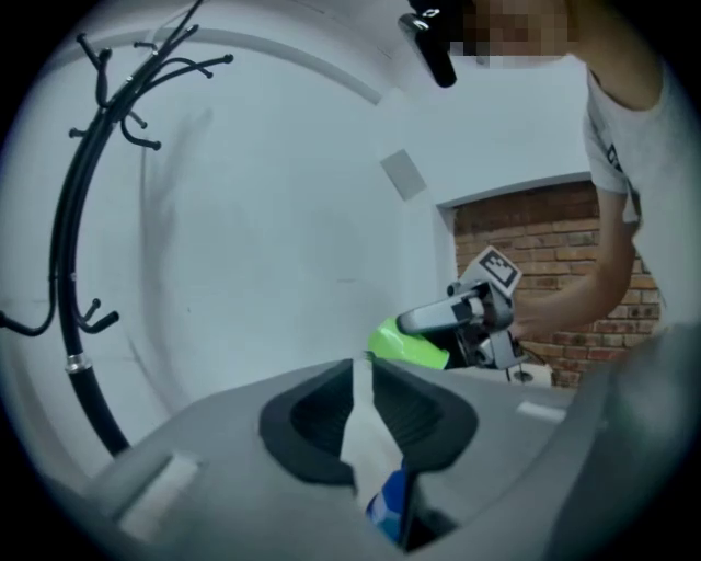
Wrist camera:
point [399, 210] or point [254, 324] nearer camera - point [254, 324]
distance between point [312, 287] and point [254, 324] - 8 in
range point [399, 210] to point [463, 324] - 28 in
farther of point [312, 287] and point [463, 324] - point [312, 287]
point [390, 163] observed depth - 27 in
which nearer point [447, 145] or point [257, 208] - point [257, 208]
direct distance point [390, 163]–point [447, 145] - 12 in
